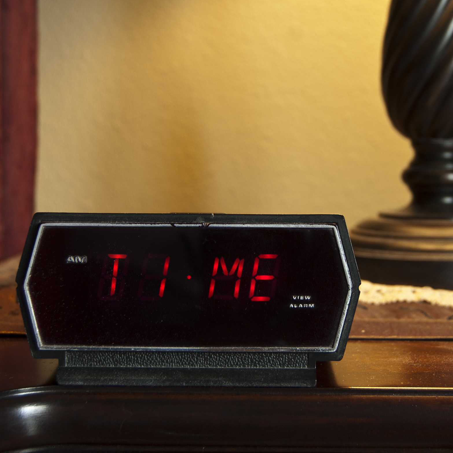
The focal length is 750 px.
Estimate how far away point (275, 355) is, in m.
0.39
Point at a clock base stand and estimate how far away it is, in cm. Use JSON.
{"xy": [185, 369], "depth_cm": 38.8}
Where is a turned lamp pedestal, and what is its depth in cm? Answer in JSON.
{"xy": [445, 233], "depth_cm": 63.5}
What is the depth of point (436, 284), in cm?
62.0
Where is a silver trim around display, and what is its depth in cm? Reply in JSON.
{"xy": [187, 348], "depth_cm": 38.4}
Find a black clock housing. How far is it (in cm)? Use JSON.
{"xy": [186, 295], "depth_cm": 38.1}
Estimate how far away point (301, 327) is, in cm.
38.2
